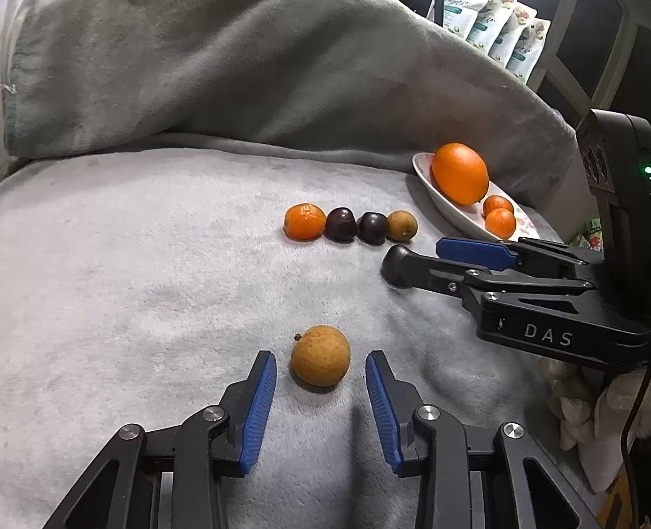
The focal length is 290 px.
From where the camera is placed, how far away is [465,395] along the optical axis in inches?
5.52

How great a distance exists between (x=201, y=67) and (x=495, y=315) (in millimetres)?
271

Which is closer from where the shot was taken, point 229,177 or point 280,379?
point 280,379

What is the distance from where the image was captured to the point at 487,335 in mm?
101

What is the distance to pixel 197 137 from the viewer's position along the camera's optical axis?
0.249 metres

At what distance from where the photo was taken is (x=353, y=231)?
20.5 cm

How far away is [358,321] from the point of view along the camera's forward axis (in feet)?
0.528

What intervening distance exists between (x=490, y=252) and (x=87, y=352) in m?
0.241

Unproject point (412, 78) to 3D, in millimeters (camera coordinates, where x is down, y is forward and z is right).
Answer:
(-197, 248, 91)

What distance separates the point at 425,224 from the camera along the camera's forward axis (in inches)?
10.32

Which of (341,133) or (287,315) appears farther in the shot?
(341,133)

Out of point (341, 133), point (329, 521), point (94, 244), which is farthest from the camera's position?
point (341, 133)

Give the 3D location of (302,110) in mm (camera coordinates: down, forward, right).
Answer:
(-159, 266, -23)

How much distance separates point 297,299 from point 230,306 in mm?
38

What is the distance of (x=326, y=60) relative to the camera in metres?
0.232

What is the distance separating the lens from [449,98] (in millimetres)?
277

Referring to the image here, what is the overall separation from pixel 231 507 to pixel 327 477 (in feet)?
0.138

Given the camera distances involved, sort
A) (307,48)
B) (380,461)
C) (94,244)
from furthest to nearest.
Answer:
(307,48) → (94,244) → (380,461)

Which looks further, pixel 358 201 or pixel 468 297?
pixel 358 201

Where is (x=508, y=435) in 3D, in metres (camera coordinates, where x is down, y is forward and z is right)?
(0.047, 0.058, 0.052)

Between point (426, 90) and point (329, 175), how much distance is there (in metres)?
0.153

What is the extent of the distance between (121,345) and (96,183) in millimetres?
158

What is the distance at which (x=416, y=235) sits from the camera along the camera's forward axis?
244mm
